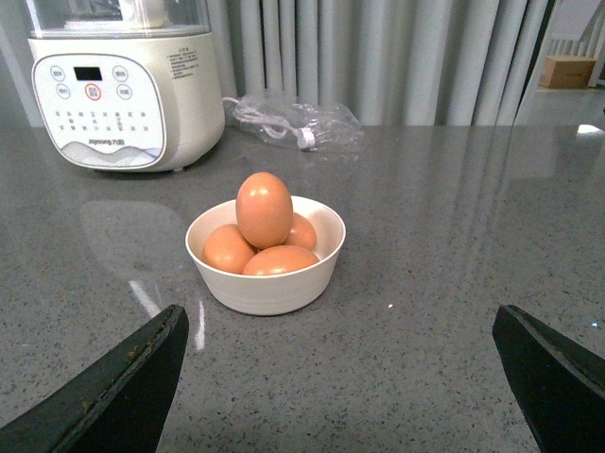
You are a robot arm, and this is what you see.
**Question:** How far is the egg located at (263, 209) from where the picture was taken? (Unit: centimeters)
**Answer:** 26.0

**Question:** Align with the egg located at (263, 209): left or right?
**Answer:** left

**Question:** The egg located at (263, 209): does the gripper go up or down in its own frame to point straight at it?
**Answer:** down

